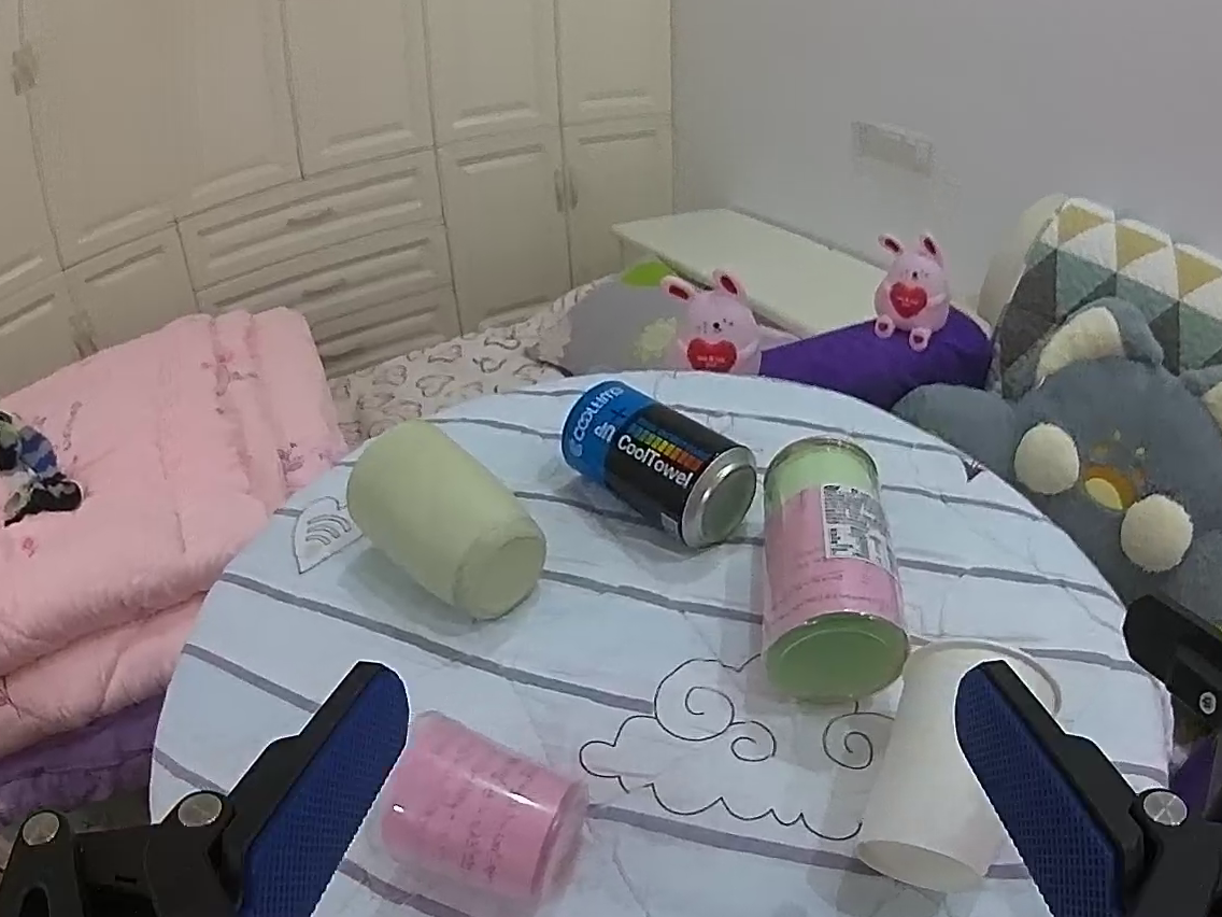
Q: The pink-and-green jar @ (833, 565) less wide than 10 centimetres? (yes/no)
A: yes
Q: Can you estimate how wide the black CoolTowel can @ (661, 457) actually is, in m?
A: That'd be about 0.062 metres.
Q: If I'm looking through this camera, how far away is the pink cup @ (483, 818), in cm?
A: Roughly 19.7 centimetres.
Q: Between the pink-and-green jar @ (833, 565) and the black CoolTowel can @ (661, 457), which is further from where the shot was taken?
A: The black CoolTowel can, I'd say.
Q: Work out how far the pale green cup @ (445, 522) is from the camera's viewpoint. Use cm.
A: The depth is 31.2 centimetres.
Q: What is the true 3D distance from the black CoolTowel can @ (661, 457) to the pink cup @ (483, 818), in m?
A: Estimated: 0.215 metres.
